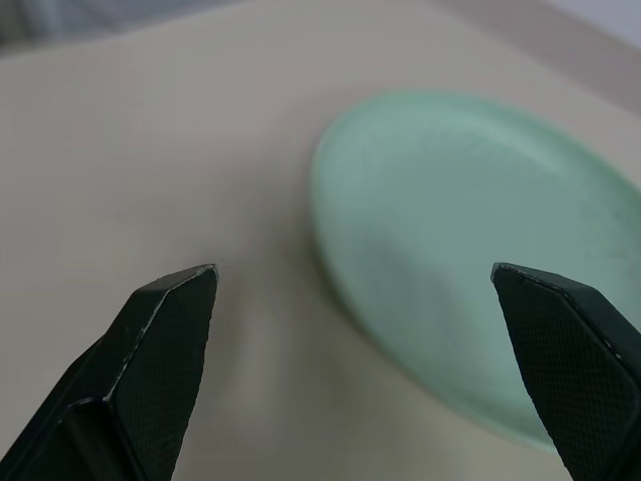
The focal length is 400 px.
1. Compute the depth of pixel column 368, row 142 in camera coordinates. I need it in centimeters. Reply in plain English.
The depth of pixel column 368, row 142 is 21.8 cm.
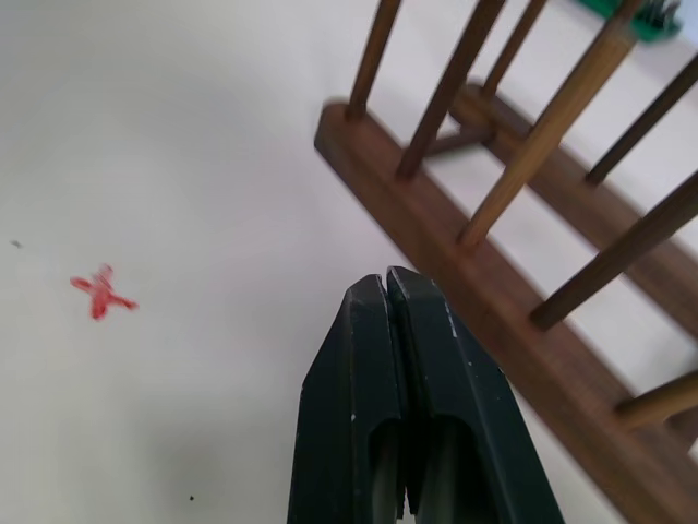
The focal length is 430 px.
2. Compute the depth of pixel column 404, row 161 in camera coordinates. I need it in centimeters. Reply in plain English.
The depth of pixel column 404, row 161 is 18.1 cm.
